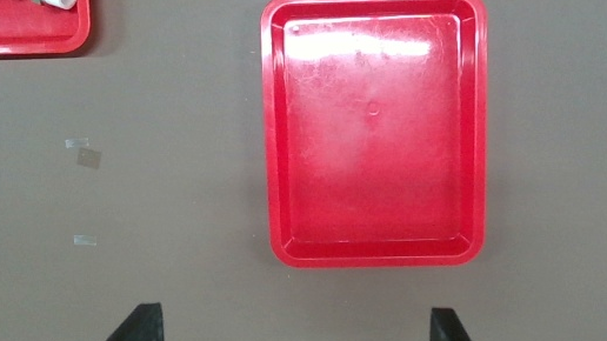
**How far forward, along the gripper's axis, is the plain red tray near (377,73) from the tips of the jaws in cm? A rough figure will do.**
The plain red tray near (377,73) is 41 centimetres ahead.

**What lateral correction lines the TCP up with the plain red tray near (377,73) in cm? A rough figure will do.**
It comes to 7 centimetres to the right.

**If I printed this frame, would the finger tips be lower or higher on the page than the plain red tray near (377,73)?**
The finger tips are lower in the frame.

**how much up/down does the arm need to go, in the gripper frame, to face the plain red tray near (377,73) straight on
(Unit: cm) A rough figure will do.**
Shift 11 centimetres up to line up.

